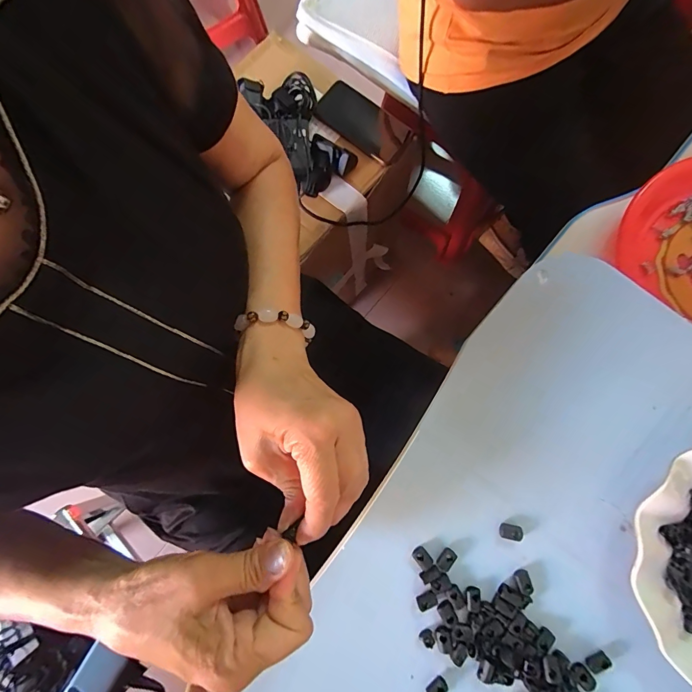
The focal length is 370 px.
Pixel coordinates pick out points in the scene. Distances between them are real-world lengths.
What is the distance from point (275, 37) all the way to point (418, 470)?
739 millimetres

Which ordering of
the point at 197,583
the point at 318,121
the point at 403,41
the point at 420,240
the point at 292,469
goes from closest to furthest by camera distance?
the point at 197,583 → the point at 292,469 → the point at 403,41 → the point at 318,121 → the point at 420,240

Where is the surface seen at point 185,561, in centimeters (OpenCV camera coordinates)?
(-8.8, 11.8, 20.5)

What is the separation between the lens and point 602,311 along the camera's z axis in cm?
29.5

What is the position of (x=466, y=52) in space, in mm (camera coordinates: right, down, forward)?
(160, -389, 496)

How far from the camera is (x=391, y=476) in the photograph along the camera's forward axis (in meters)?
0.306

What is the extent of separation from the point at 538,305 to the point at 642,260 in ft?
0.531

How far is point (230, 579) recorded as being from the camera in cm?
20.4

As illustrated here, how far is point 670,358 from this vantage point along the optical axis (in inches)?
11.14

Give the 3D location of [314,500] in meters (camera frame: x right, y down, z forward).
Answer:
(-0.018, 0.085, 0.207)

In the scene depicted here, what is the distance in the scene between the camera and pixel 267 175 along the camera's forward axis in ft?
1.078

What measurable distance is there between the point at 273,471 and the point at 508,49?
59.0 centimetres

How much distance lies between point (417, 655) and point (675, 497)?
0.219m

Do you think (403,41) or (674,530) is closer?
(674,530)

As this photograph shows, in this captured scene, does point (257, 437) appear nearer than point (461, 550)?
Yes

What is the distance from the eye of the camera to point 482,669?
0.881ft

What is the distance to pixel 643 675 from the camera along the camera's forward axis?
26.4 cm

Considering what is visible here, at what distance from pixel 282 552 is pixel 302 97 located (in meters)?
0.643

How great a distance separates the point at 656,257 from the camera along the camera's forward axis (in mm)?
372

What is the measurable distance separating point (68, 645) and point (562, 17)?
1179mm

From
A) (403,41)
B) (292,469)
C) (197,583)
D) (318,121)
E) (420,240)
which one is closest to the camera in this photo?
(197,583)

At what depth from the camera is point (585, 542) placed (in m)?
0.281
